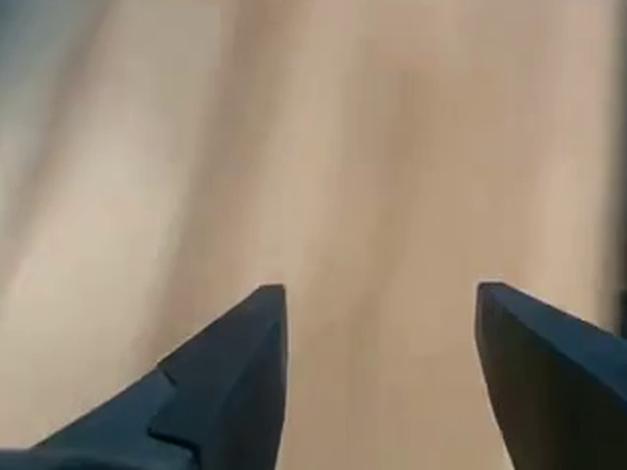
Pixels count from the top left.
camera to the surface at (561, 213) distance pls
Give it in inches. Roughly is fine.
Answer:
About 11 inches.
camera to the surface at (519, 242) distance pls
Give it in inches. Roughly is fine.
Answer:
About 10 inches.
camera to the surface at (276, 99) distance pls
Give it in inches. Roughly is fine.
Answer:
About 9 inches.
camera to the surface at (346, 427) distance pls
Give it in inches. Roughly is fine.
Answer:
About 8 inches.
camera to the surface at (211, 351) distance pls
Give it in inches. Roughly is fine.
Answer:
About 3 inches.
